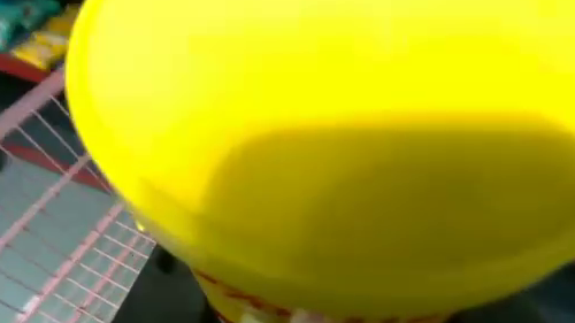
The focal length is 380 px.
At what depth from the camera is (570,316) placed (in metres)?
0.900

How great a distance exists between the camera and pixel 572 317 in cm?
90.0

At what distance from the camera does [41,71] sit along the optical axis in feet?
2.510

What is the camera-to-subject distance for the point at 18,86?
1.232 meters

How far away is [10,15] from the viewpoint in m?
0.840

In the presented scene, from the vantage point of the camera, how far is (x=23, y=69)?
782mm

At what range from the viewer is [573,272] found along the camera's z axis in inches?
37.58
